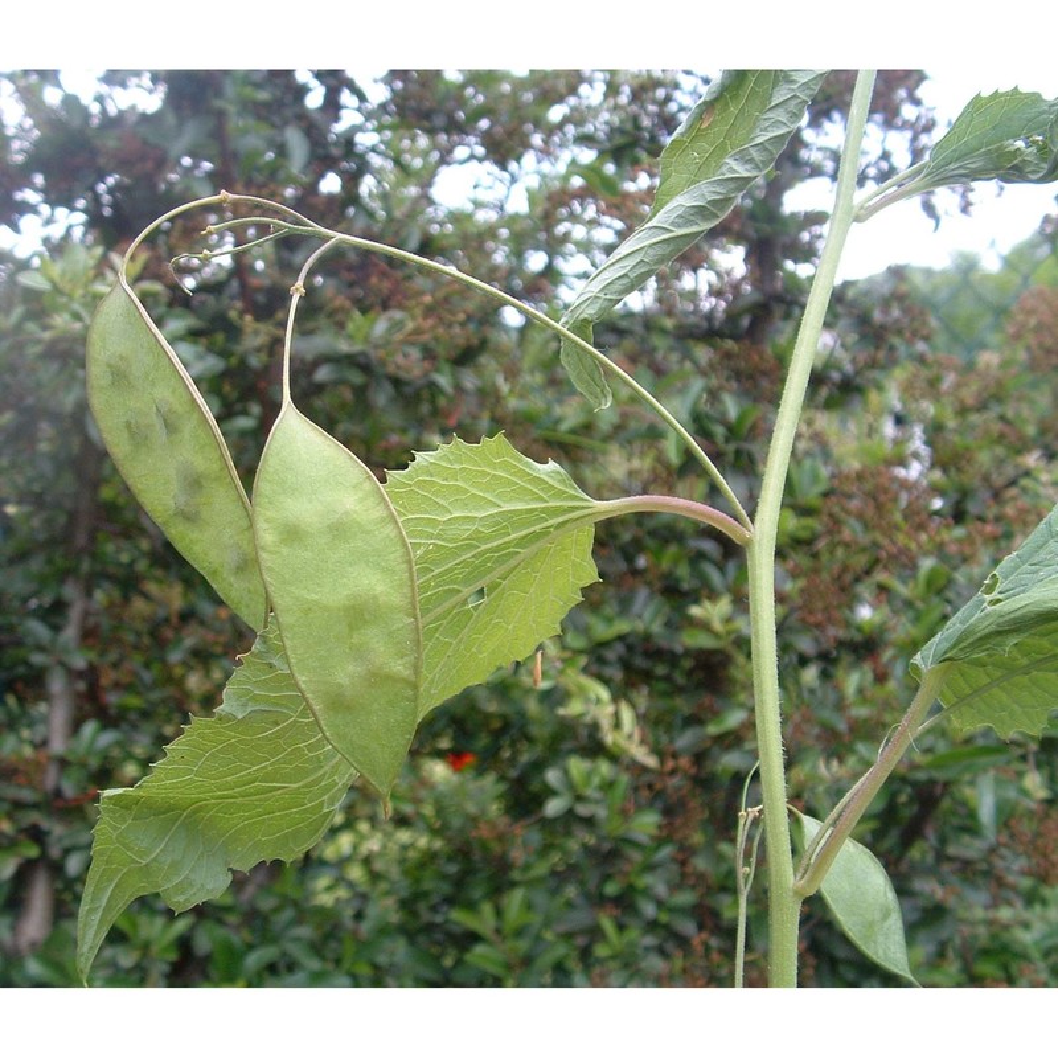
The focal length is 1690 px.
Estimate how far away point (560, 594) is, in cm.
34.9
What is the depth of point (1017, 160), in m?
0.361
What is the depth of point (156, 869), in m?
0.315
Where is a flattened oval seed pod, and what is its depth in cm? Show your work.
Location: (341, 594)
Endpoints: (288, 404), (386, 795)
Apparent size = sqrt((386 - 288)^2 + (795 - 404)^2) = 403 px
True size: about 6.3 cm
Depth = focal length * true size / apparent size = 1690 * 6.3 / 403 = 26.4 cm
